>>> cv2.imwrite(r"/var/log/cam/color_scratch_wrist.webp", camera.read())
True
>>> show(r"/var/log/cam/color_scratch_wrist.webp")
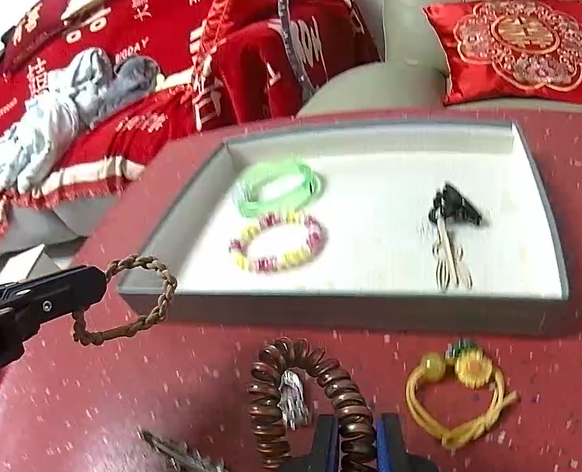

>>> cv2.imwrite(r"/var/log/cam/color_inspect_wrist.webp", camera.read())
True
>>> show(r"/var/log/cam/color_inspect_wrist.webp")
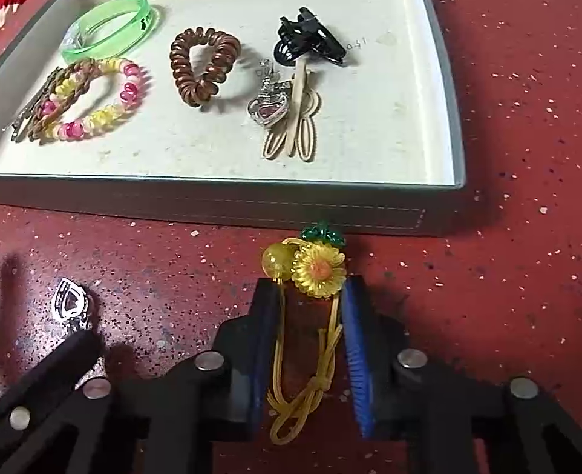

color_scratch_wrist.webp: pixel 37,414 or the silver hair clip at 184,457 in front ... the silver hair clip at 184,457
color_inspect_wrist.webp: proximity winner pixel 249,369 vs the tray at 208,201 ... pixel 249,369
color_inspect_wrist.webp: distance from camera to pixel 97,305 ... 0.143 meters
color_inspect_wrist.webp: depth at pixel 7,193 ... 0.155 meters
